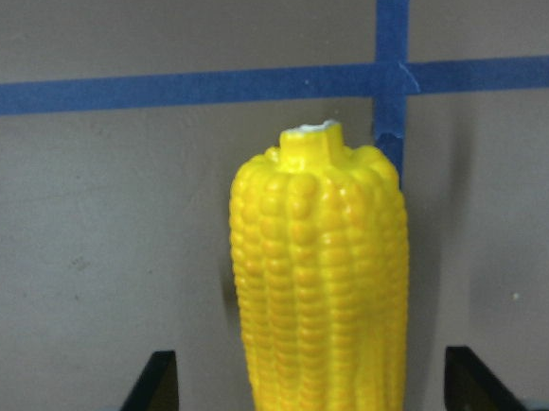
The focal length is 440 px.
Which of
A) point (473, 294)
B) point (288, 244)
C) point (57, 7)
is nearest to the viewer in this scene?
point (288, 244)

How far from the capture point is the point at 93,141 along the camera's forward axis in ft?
0.472

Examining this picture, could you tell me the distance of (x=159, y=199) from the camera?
0.492 ft

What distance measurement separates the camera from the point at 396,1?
5.12 inches

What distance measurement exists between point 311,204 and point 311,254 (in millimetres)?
12

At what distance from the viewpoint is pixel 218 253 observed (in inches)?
6.14

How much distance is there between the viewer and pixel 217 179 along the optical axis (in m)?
0.148

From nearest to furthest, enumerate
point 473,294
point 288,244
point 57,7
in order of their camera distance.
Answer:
point 288,244 → point 57,7 → point 473,294

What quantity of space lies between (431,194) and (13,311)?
15.7cm

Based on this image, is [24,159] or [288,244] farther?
[24,159]

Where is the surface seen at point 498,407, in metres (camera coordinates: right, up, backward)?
(0.056, -0.051, -0.111)

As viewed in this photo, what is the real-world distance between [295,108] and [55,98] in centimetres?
7.7

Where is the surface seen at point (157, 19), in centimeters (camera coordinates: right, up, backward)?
(-3.5, 5.6, -13.2)

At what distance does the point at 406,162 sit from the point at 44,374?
159 mm

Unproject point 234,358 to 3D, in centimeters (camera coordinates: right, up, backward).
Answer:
(-1.5, -5.9, -17.0)

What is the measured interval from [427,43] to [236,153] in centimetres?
6.8

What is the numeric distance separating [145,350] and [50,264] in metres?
0.048

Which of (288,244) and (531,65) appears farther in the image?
(531,65)

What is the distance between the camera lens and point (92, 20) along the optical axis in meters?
0.132

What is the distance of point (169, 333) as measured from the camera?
16.6 centimetres

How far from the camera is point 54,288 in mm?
161

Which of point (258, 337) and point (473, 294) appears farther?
point (473, 294)

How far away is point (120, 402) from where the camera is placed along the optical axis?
0.580 ft
